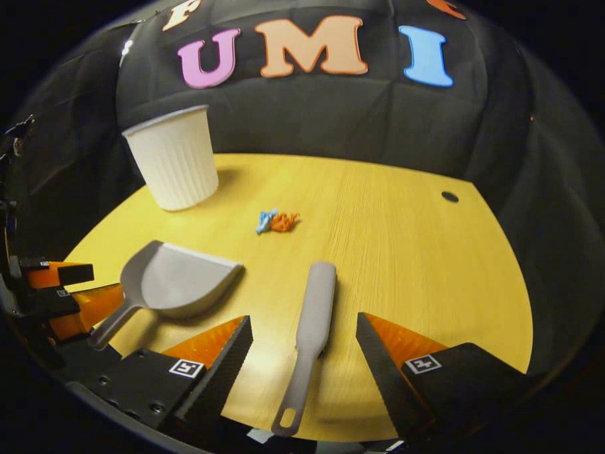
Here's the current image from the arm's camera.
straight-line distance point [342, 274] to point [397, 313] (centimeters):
11.2
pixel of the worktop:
[409, 249]
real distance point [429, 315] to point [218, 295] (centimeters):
31.7
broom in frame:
Y.
